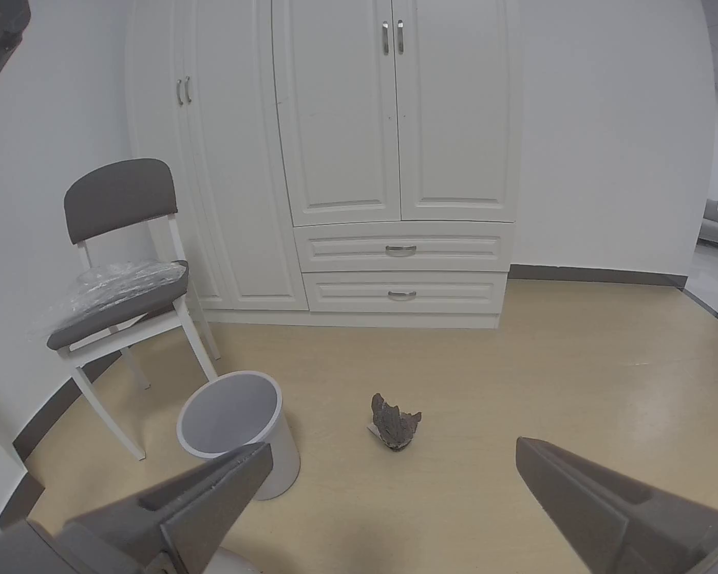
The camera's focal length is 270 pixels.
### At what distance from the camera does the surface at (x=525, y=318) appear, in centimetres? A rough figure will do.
Looks like 105cm.

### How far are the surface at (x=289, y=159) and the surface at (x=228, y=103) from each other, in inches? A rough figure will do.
Straight line: 13in.

